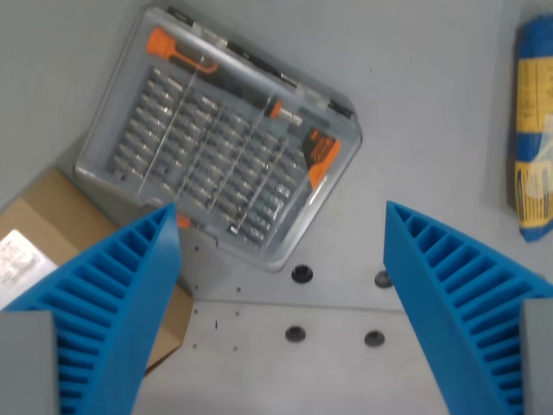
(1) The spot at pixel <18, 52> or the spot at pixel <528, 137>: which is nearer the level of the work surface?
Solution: spot at pixel <18, 52>
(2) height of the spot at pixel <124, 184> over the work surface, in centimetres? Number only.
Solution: 1.7
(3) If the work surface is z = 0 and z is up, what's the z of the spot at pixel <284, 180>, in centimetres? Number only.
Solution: 2.1
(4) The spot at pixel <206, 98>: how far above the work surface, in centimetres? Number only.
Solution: 1.8
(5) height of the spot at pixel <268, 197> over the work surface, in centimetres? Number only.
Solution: 2.1
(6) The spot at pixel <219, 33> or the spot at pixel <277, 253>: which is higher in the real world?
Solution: spot at pixel <277, 253>
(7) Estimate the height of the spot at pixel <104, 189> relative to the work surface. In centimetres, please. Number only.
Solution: 1.6
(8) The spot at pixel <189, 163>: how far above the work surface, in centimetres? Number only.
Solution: 1.8
